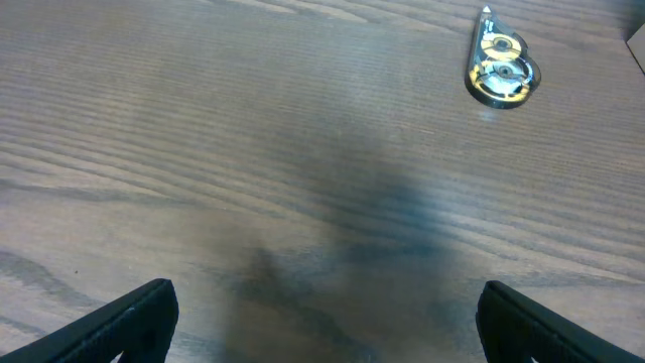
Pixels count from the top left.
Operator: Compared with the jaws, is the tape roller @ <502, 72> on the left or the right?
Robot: right
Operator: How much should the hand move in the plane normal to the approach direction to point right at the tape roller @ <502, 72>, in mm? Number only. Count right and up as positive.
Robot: (123, 42)
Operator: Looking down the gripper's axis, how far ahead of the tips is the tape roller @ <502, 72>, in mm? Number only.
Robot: 165
